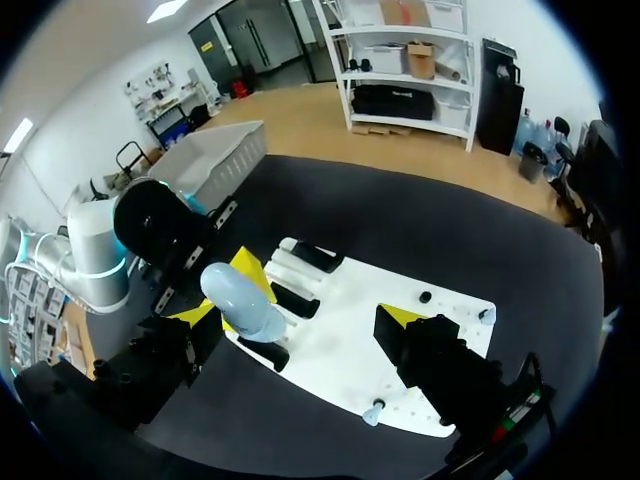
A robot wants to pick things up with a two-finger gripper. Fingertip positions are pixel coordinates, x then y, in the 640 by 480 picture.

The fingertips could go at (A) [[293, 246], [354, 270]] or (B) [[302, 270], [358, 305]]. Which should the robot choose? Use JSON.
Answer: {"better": "A", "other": "slips"}

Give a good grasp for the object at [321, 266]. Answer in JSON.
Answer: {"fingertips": [[311, 276], [327, 248]]}

